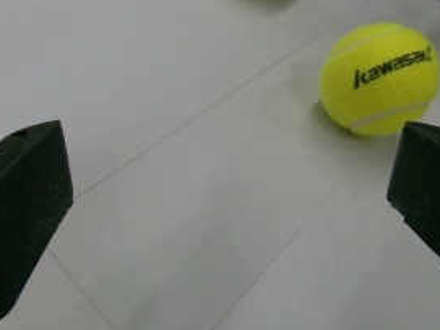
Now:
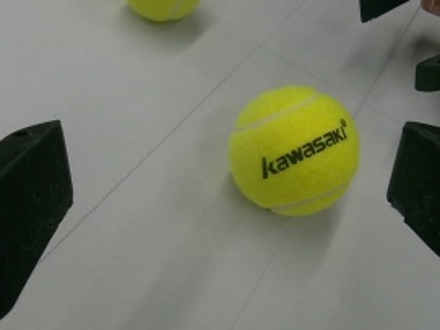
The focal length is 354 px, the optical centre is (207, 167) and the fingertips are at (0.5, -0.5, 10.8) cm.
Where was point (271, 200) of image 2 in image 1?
[359, 111]
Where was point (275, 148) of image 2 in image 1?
[368, 61]
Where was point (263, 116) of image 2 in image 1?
[359, 39]
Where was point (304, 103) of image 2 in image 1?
[396, 29]
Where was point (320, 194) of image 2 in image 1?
[404, 105]
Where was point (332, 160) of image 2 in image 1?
[417, 74]
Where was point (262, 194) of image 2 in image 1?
[351, 105]
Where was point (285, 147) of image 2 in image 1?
[378, 60]
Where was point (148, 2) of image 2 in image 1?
out of view
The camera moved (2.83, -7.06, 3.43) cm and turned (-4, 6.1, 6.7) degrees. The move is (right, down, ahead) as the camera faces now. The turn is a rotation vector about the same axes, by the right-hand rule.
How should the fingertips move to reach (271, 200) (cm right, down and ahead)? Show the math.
Match in image 1: (359, 111)
Lens distortion: small
Without the rotation = (359, 111) rotated by (4, -6.1, -6.7) degrees = (309, 73)
Shift in y = 73 − 200 = -127 px
Pixels from centre = 73 − 167 = -94 px
Depth = (focal length × move down − pixels from centre × move ahead) / shift = (354 × (-7.06) − (-94) × 3.43) / (-127) = (-2499.24 − (-322.42)) / (-127) = -2176.82 / (-127) = 17.1 cm
Right of the camera = (x − centre x) × depth / focal length = (271 − 207) × 17.1 / 354 = 3.1 cm
Down from the camera = (y − centre y) × depth / focal length = (200 − 167) × 17.1 / 354 = 1.6 cm
Offset = (right, down, depth) − fingertips = (3.1, 1.6, 17.1) − (0.5, -0.5, 10.8) = (2.6, 2.1, 6.3) cm
Would the fingertips close on that exact spot? no
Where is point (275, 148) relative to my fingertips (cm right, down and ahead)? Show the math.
Match in image 1: (368, 61)
Lens distortion: small
Without the rotation = (368, 61) rotated by (4, -6.1, -6.7) degrees = (313, 23)
Shift in y = 23 − 148 = -125 px
Pixels from centre = 23 − 167 = -144 px
Depth = (focal length × move down − pixels from centre × move ahead) / shift = (354 × (-7.06) − (-144) × 3.43) / (-125) = (-2499.24 − (-493.92)) / (-125) = -2005.32 / (-125) = 16.0 cm
Right of the camera = (x − centre x) × depth / focal length = (275 − 207) × 16.0 / 354 = 3.1 cm
Down from the camera = (y − centre y) × depth / focal length = (148 − 167) × 16.0 / 354 = -0.9 cm
Offset = (right, down, depth) − fingertips = (3.1, -0.9, 16.0) − (0.5, -0.5, 10.8) = (2.6, -0.4, 5.2) cm
Would the fingertips close on that exact spot? no
